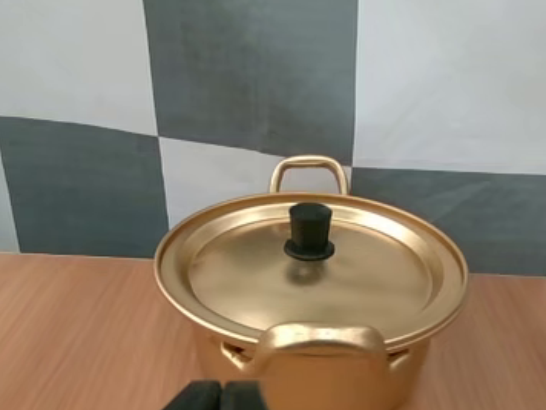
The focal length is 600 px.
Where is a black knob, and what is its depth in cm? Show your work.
Location: (307, 243)
Edge pixels: (309, 203), (309, 260)
Apparent size = 260 - 203 = 57 px
True size ≈ 3.2 cm
Distance from the camera = focal length × true size / apparent size = 600 × 3.2 / 57 = 33.7 cm
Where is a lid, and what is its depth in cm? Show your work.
Location: (253, 263)
Edge pixels: (160, 247), (462, 256)
Apparent size = √((462 - 160)² + (256 - 247)²) = 302 px
True size ≈ 17.2 cm
Distance from the camera = focal length × true size / apparent size = 600 × 17.2 / 302 = 34.2 cm
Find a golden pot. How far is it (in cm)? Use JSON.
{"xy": [318, 300], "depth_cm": 29.4}
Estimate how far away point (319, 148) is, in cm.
44.0
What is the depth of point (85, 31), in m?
0.448
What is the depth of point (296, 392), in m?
0.289
